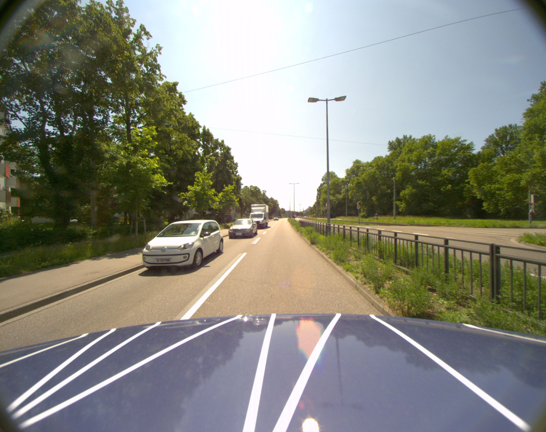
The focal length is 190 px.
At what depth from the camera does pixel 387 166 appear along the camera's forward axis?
6122 cm

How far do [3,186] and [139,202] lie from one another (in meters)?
28.2

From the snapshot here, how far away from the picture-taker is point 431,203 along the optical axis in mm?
50110

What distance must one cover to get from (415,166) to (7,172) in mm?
74420

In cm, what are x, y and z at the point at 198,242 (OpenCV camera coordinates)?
(-246, 77, 620)

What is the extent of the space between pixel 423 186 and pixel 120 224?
63.0 m

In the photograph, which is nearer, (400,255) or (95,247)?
(400,255)

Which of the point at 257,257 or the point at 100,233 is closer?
the point at 257,257

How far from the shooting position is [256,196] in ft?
231

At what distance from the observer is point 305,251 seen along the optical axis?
29.0ft

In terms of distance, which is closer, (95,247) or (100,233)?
(95,247)

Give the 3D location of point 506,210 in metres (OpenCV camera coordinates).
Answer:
(44.11, -1.38, 36.39)

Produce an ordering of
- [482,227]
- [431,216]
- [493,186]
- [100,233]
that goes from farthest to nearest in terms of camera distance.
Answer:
1. [431,216]
2. [493,186]
3. [482,227]
4. [100,233]

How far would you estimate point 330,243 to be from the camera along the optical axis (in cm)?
760

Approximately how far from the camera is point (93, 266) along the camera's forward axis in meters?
6.35

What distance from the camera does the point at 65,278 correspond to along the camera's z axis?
5.11 meters

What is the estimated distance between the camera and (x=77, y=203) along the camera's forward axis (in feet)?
36.5

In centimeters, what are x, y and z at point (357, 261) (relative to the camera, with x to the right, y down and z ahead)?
(252, 129, 578)

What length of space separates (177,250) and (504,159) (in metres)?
53.1

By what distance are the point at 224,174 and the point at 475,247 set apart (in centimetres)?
3403

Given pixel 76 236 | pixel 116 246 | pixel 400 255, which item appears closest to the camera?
pixel 400 255

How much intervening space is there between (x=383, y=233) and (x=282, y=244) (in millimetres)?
10940

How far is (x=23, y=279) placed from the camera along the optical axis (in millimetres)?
4944
